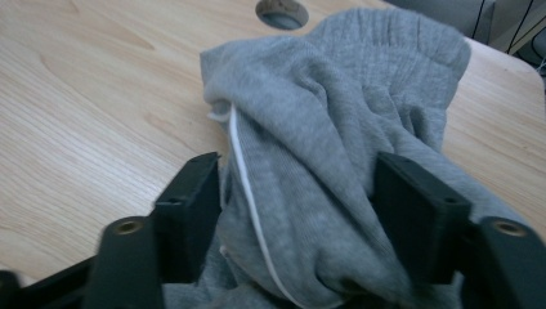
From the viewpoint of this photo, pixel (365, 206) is 8.7 centimetres away.
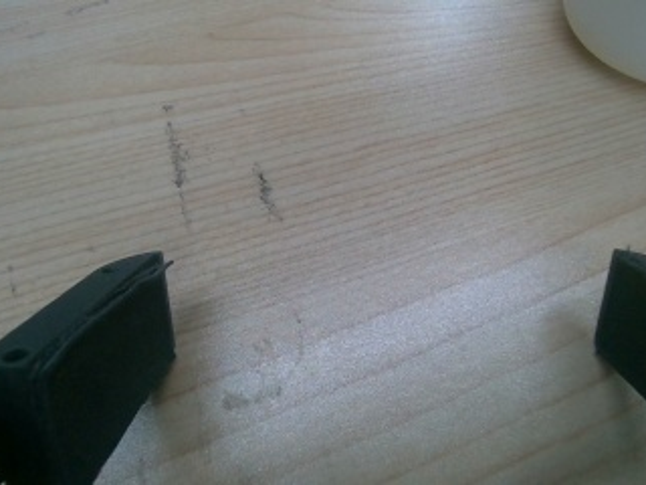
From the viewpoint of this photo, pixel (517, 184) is 11.4 centimetres away.
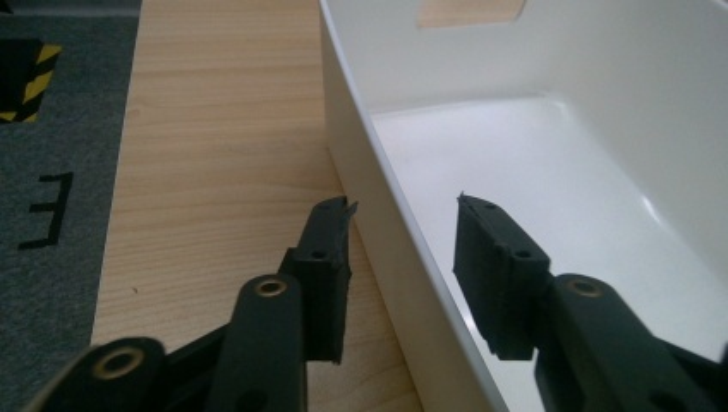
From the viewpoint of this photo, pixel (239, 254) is 18.3 centimetres away.
